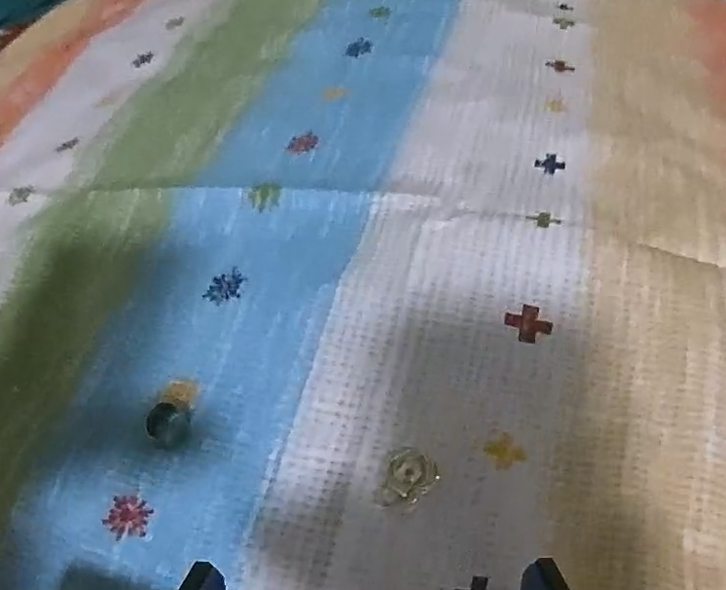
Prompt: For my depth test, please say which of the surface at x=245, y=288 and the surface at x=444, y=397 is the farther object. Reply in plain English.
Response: Probably the surface at x=245, y=288.

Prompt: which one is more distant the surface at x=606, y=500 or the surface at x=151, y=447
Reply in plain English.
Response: The farther one is the surface at x=151, y=447.

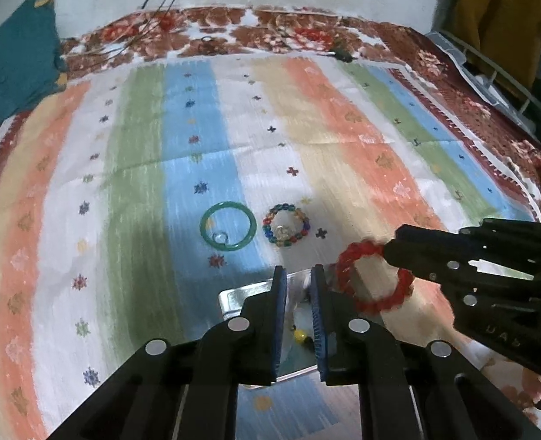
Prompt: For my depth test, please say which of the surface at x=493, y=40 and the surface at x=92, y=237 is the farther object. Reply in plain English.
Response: Probably the surface at x=493, y=40.

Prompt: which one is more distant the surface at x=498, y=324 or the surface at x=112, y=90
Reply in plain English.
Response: The farther one is the surface at x=112, y=90.

